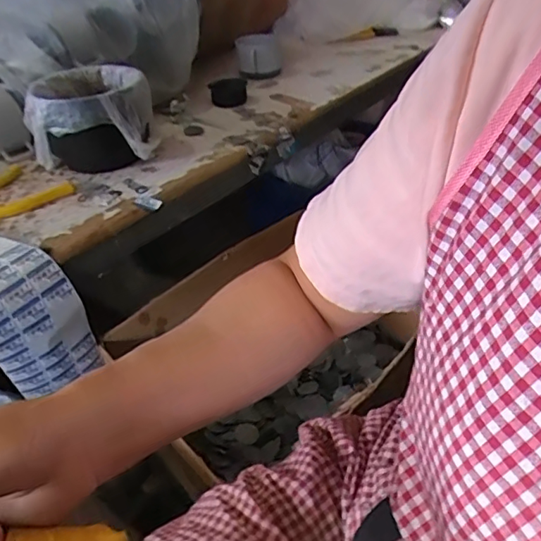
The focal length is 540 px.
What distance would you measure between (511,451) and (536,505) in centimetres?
2.2

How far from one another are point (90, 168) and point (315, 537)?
555 mm

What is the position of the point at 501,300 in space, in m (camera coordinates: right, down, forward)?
(0.099, 0.013, 0.233)

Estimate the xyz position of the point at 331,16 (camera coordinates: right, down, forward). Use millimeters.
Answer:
(143, -594, 1264)

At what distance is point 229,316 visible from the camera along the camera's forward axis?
393mm

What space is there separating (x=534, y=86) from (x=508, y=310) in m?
0.097

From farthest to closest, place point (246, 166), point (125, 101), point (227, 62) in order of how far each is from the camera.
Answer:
point (227, 62) > point (246, 166) > point (125, 101)

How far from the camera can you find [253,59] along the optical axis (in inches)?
40.78

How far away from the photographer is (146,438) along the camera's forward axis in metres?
0.304

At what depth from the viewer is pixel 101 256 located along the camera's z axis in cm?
64.6

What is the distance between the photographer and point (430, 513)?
31.3 centimetres

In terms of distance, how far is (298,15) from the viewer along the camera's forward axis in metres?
1.267

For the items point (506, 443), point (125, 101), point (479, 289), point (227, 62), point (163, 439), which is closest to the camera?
point (506, 443)

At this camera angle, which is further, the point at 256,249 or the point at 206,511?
the point at 256,249

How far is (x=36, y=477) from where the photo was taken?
0.256 m

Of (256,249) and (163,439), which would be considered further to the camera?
(256,249)

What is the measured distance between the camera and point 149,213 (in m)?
0.671

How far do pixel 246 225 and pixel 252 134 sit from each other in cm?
67.3

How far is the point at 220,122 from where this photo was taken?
35.17 inches

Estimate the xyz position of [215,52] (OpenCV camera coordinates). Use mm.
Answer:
(-107, -428, 1061)

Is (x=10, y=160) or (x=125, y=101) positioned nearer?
(x=125, y=101)

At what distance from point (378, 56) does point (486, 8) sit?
964 mm

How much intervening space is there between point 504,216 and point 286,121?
0.665 meters
